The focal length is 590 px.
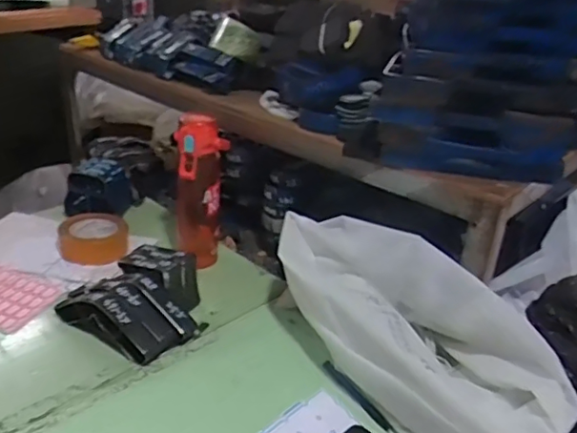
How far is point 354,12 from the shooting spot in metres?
0.965

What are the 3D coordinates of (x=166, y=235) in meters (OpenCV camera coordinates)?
(-0.238, 0.036, 1.137)

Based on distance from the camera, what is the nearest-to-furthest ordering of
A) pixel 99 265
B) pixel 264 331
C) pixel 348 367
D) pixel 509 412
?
pixel 509 412 < pixel 348 367 < pixel 264 331 < pixel 99 265

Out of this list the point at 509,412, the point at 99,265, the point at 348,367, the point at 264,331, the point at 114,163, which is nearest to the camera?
the point at 509,412

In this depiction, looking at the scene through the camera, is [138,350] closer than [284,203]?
Yes

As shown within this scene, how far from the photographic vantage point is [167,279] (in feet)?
2.896

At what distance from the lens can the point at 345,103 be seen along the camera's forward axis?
0.866 metres

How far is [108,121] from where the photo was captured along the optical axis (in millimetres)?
2068

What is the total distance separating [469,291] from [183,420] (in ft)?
1.282

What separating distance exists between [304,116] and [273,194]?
176mm

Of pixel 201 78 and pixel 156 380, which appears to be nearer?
pixel 156 380

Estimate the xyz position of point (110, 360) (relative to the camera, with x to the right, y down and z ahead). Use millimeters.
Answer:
(-249, 202, 812)

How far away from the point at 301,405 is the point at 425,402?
6.06 inches

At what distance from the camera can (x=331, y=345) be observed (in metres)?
0.785

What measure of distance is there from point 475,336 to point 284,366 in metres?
0.258

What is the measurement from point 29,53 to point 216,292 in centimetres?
130.7

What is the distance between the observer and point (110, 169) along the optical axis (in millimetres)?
1136

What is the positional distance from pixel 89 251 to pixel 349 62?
55.0 centimetres

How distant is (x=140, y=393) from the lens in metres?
0.749

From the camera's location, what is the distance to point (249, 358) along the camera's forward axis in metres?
0.830

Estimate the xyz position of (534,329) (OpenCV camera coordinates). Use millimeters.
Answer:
(287, 132, 690)

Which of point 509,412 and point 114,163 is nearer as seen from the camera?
point 509,412

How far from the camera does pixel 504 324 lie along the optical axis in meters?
0.718
